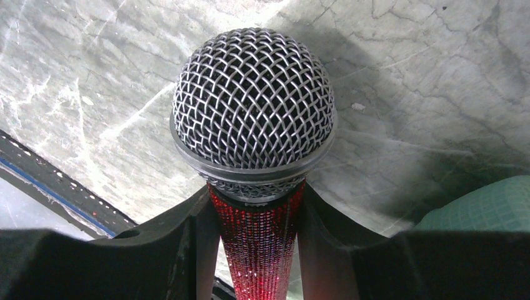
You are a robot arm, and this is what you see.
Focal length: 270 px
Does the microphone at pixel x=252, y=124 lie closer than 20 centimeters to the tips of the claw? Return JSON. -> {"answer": true}
